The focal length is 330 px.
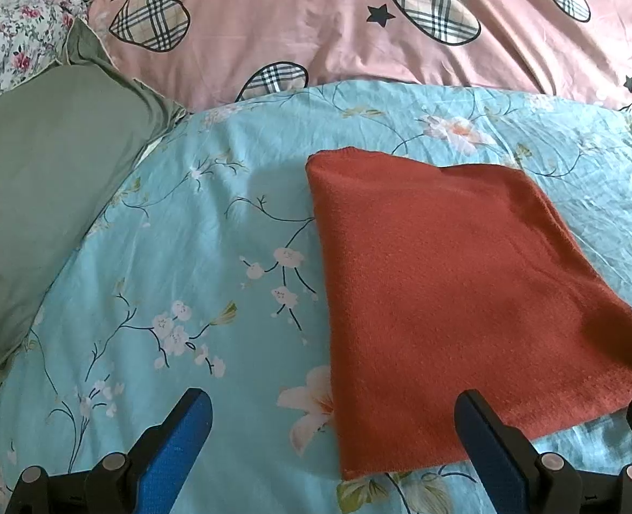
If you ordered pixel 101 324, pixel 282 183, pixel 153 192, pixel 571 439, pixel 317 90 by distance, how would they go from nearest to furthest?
pixel 571 439, pixel 101 324, pixel 282 183, pixel 153 192, pixel 317 90

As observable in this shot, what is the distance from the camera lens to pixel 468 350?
7.22 inches

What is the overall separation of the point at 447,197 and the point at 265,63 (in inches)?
17.03

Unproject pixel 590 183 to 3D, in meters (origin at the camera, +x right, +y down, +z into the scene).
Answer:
(0.375, -0.118, 0.338)

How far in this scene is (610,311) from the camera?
0.173 meters

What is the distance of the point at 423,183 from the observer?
310mm

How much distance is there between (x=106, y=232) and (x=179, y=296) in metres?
0.202

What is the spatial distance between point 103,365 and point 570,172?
598mm

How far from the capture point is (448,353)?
183 mm

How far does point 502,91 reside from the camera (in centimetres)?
48.4

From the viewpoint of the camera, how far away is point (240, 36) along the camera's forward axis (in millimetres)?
482

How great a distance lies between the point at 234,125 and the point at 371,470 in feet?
1.658

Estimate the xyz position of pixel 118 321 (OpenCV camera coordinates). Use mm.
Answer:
(-193, 56, 279)

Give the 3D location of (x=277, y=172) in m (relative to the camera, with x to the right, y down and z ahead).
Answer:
(-0.049, -0.107, 0.408)

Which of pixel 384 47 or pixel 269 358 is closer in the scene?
pixel 269 358

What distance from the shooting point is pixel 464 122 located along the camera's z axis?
17.73 inches

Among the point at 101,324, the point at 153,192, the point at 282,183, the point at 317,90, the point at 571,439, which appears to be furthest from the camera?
the point at 317,90

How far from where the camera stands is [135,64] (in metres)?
0.516

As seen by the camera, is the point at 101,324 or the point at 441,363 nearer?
the point at 441,363

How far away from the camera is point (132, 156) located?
1.581 ft

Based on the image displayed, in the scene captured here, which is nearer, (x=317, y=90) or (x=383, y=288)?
(x=383, y=288)

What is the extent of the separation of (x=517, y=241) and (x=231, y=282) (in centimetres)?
25.3

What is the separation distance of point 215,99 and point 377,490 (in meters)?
0.652
